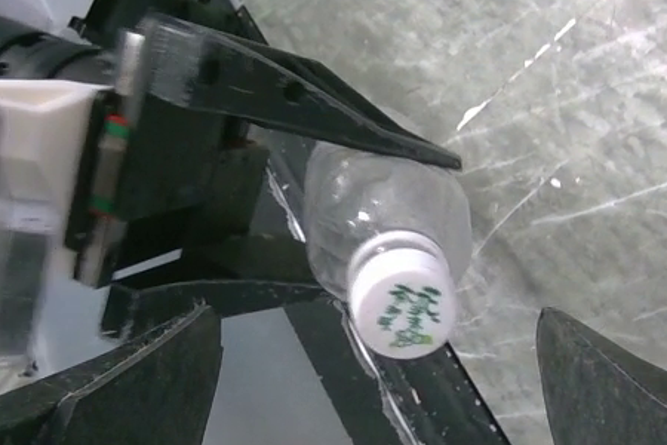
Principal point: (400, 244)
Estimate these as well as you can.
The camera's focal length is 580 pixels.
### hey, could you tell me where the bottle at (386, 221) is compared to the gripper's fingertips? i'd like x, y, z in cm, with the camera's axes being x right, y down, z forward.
(0.1, -2.6, 3.5)

